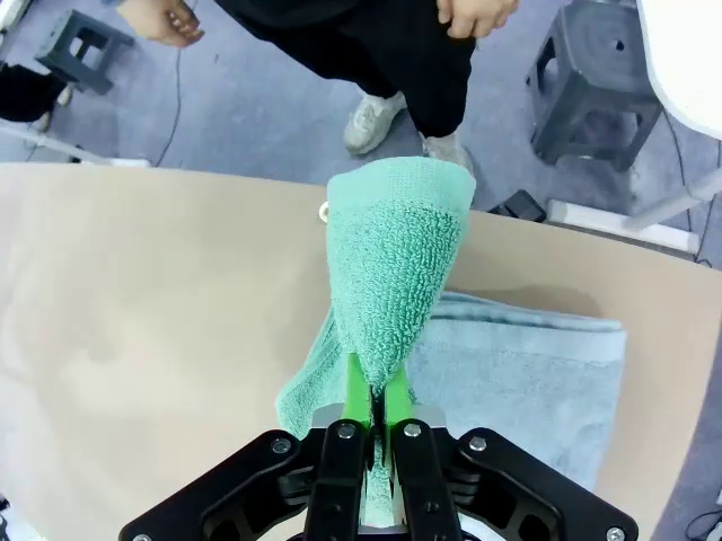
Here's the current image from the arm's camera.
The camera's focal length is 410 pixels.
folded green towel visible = 1.
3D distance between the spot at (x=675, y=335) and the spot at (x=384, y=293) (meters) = 0.26
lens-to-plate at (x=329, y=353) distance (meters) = Not in view.
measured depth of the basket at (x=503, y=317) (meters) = Not in the image.
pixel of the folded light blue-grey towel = (x=530, y=378)
